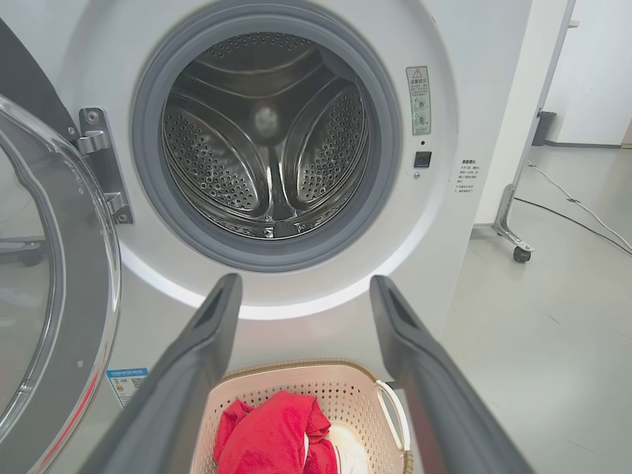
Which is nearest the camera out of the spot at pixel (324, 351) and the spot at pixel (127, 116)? spot at pixel (127, 116)
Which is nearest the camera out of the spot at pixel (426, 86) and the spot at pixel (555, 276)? spot at pixel (426, 86)
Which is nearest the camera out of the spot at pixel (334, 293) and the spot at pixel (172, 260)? spot at pixel (172, 260)
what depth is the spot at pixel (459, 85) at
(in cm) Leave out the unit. 37.7
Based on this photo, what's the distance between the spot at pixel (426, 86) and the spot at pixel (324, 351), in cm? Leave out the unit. 41.0
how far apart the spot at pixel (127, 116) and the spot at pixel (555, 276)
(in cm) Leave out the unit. 139.8
